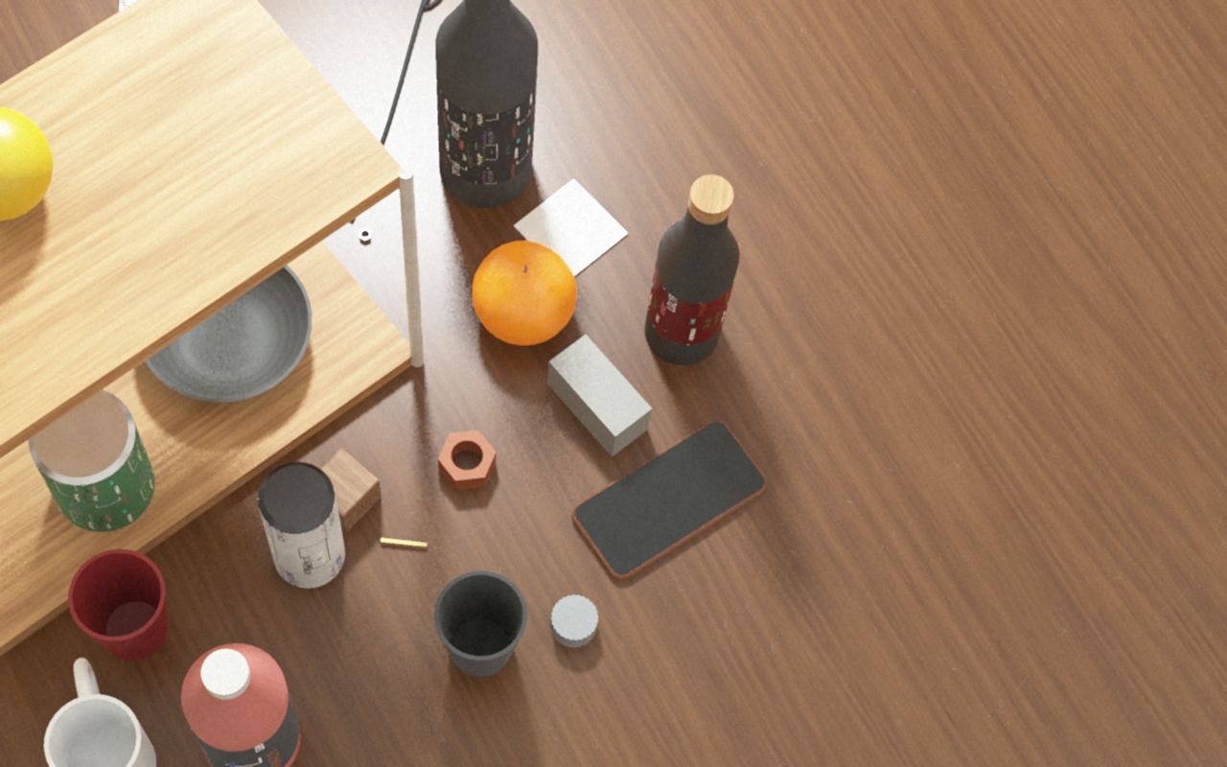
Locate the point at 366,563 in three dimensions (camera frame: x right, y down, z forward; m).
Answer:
(-0.185, 0.135, 1.599)

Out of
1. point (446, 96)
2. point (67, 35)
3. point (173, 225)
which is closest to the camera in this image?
point (173, 225)

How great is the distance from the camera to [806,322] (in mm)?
1699

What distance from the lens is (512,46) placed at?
60.36 inches

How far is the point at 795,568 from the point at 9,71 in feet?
2.482

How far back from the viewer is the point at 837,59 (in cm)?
179.6

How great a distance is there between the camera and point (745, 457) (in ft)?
5.387

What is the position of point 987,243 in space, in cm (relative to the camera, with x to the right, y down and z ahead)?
(30.5, -11.5, 173.7)

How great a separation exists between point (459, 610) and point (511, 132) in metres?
0.364

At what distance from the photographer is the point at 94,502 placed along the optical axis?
1.516 m

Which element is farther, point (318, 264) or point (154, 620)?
point (318, 264)

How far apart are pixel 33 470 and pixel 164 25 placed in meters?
0.378

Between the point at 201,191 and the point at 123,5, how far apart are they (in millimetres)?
472

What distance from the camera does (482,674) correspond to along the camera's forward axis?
156.0cm

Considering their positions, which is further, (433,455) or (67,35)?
(67,35)

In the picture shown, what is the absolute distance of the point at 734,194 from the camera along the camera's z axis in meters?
1.740

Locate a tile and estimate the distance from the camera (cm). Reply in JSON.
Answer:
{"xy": [572, 226], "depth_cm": 171.7}

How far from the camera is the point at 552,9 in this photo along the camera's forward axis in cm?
179.8
